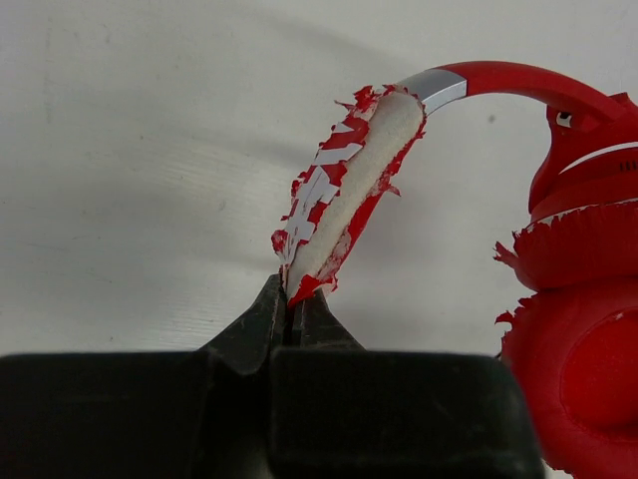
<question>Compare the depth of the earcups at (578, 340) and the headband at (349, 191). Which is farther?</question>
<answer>The earcups.</answer>
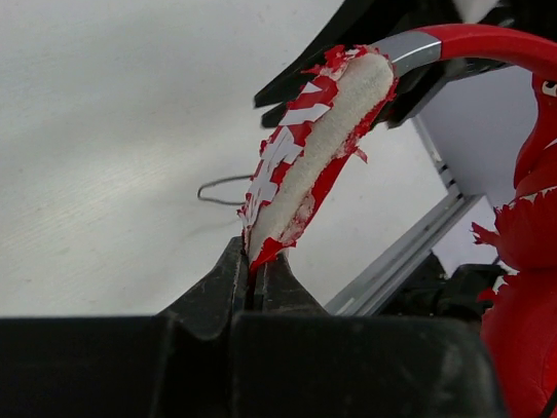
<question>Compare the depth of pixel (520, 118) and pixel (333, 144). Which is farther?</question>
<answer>Pixel (520, 118).</answer>
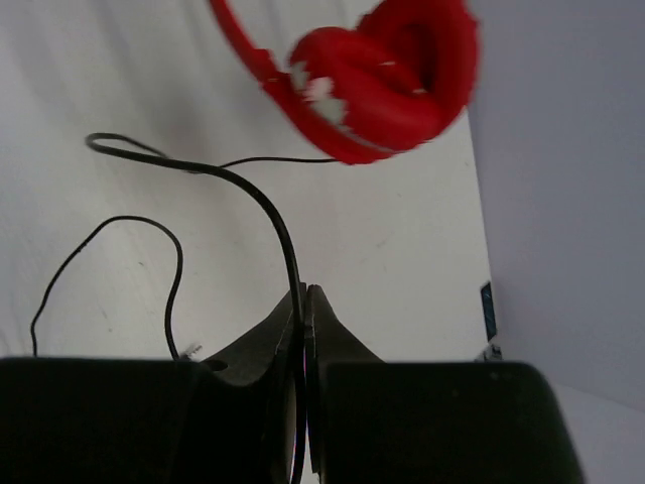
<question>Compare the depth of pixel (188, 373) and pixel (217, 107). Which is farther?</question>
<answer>Pixel (217, 107).</answer>
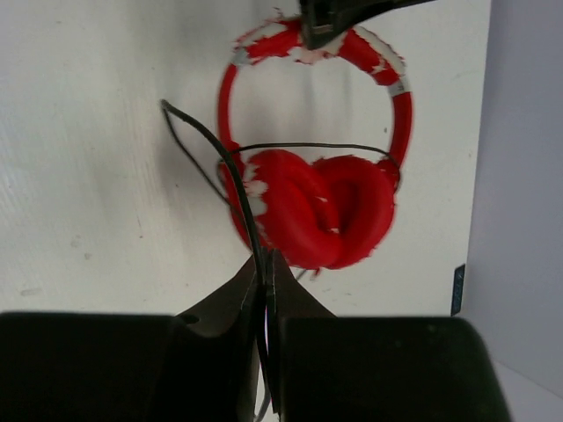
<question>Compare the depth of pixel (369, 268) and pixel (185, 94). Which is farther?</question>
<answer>Pixel (369, 268).</answer>
